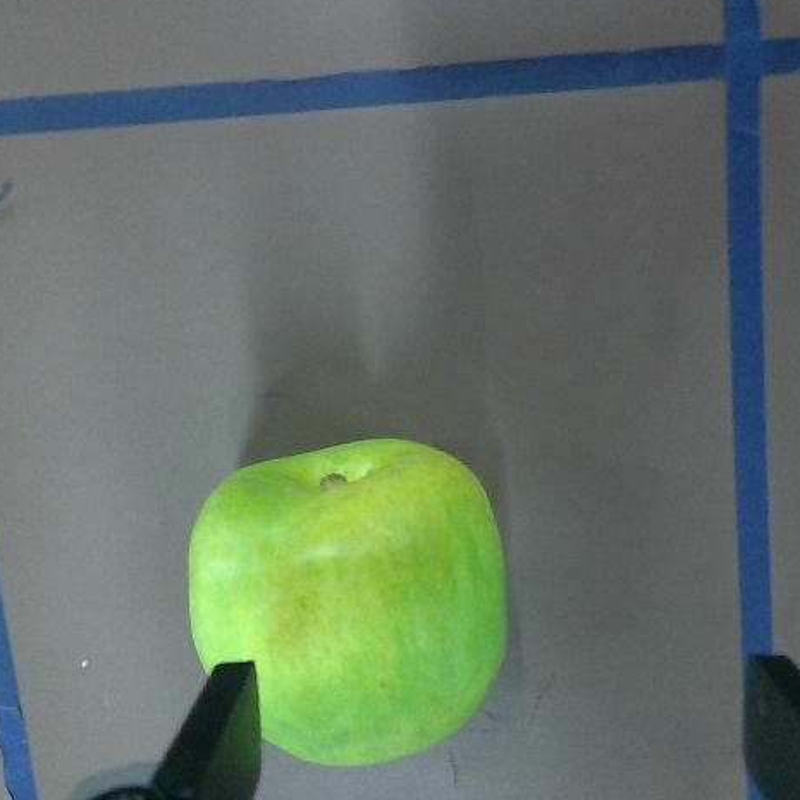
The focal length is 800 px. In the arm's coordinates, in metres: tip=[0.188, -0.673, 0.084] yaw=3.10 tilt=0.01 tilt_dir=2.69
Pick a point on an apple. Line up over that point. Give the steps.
Apple: pixel (317, 601)
Where the gripper would land: (483, 599)
Gap right in the picture ~ -0.039 m
Gap up in the picture ~ 0.006 m
Picture right, in the arm's axes = (cos(yaw), sin(yaw)) = (cos(3.10), sin(3.10)) = (-0.999, 0.042)
Picture up, in the arm's axes = (-sin(yaw), cos(yaw)) = (-0.042, -0.999)
Move = gap right * picture right + gap up * picture up = -0.039 * (-0.999, 0.042) + 0.006 * (-0.042, -0.999) = (0.039, -0.008) m
Target = tip + move = (0.188, -0.673) + (0.039, -0.008) = (0.227, -0.681) m
Distance to move = sqrt(0.039**2 + (-0.008)**2) = 0.040 m
Lined up to begin with (within 0.02 m)? 0.040 >= 0.02, so no
